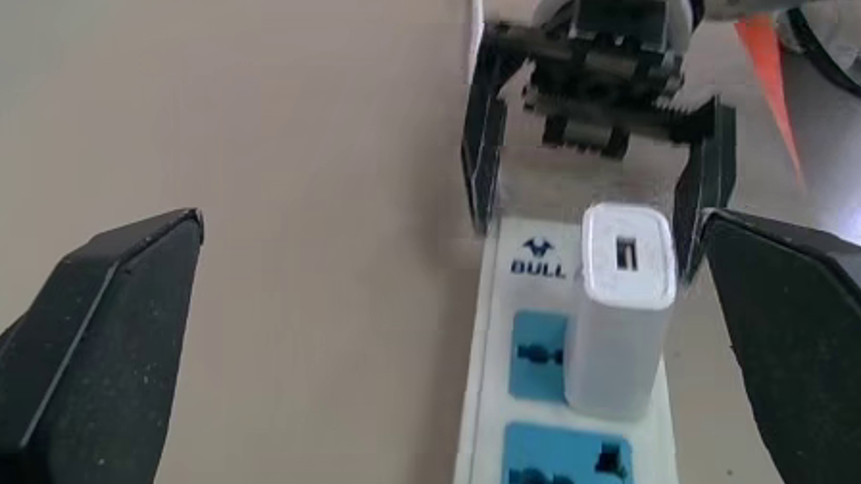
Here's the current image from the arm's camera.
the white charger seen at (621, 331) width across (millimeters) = 24
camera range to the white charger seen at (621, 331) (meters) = 0.193
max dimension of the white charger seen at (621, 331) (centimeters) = 6.1
